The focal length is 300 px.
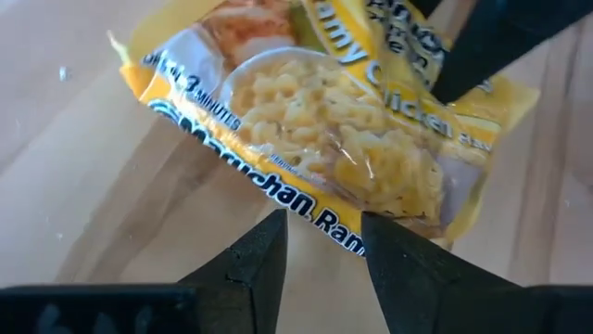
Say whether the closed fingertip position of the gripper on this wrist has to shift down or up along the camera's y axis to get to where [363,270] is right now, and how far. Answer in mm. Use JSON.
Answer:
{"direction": "down", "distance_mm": 25}

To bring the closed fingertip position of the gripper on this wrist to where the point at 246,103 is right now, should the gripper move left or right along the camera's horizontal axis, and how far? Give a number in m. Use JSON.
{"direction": "left", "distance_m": 0.027}

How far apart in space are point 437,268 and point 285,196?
0.173ft

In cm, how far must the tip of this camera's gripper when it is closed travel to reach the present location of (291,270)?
3.0

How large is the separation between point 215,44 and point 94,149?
68 mm

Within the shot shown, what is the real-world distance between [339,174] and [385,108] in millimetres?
30

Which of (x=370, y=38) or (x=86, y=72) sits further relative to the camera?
(x=86, y=72)

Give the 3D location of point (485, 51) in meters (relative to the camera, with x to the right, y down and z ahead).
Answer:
(0.065, -0.042, 0.104)

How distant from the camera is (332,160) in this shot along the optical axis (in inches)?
3.95

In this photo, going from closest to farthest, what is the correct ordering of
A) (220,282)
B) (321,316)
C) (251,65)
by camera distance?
(220,282) → (251,65) → (321,316)

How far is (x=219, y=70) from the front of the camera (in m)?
0.095

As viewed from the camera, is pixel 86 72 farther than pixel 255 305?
Yes

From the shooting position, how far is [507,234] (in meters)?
0.158

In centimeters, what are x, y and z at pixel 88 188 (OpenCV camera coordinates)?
(-8.1, 0.7, 11.5)

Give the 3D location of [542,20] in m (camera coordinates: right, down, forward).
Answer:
(0.080, -0.049, 0.098)

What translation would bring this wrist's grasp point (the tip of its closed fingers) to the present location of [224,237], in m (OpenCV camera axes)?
(-0.040, 0.008, 0.013)

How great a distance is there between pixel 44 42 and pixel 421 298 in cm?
17.0

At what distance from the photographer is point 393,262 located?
0.079m

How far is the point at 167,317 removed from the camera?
0.120 feet

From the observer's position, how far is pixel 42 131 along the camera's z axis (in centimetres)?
11.6

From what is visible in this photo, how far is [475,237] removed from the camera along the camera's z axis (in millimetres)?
153

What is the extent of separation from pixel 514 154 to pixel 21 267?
239 millimetres

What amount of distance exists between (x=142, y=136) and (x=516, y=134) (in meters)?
0.206

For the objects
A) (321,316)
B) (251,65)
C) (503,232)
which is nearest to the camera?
(251,65)

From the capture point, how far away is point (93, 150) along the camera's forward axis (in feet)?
0.390

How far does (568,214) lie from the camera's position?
0.173 m

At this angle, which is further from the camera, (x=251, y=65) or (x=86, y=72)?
(x=86, y=72)
